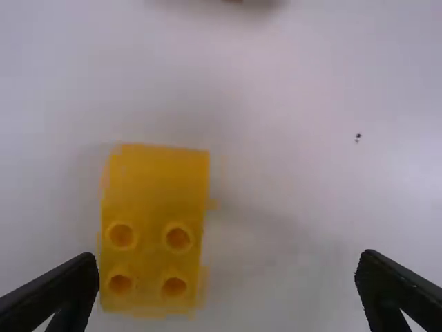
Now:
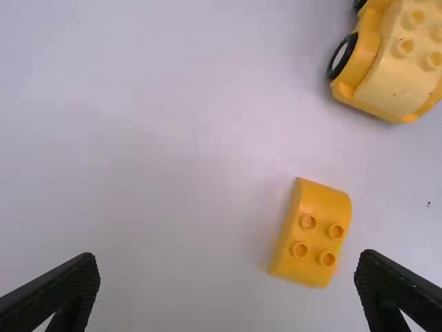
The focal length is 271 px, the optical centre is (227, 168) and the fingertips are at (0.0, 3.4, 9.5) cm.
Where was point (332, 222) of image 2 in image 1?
[163, 225]
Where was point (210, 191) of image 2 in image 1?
out of view
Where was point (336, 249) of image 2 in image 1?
[183, 268]
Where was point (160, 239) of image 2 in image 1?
out of view
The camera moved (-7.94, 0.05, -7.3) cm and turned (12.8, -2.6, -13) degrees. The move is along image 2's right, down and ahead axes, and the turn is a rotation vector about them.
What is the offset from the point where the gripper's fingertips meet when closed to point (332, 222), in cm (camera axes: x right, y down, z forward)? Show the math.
Match in image 1: (163, 225)
Lens distortion: small
Corrected for the turn = (163, 225) rotated by (-12.8, 2.6, 13) degrees = (153, 275)
Shift in x = 153 - 332 = -179 px
Pixels from centre = 153 - 227 = -74 px
Depth = (focal length × move right - pixels from centre × move ahead) / shift = (271 × (-7.94) - (-74) × (-7.3)) / (-179) = (-2151.74 - 540.2) / (-179) = -2691.94 / (-179) = 15.0 cm
Right of the camera = (x - centre x) × depth / focal length = (332 - 227) × 15.0 / 271 = 5.8 cm
Down from the camera = (y - centre y) × depth / focal length = (222 - 168) × 15.0 / 271 = 3.0 cm
Offset = (right, down, depth) - fingertips = (5.8, 3.0, 15.0) - (0.0, 3.4, 9.5) = (5.8, -0.4, 5.5) cm
Between the fingers? no
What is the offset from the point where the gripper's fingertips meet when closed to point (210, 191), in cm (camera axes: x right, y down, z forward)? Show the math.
Match in image 1: out of view, so can't triangulate
Estimated depth ≈ 17.0 cm
Right of the camera = (x - centre x) × depth / focal length = (210 - 227) × 17.0 / 271 = -1.1 cm
Down from the camera = (y - centre y) × depth / focal length = (191 - 168) × 17.0 / 271 = 1.4 cm
Offset = (right, down, depth) - fingertips = (-1.1, 1.4, 17.0) - (0.0, 3.4, 9.5) = (-1.1, -2.0, 7.5) cm
Between the fingers? no
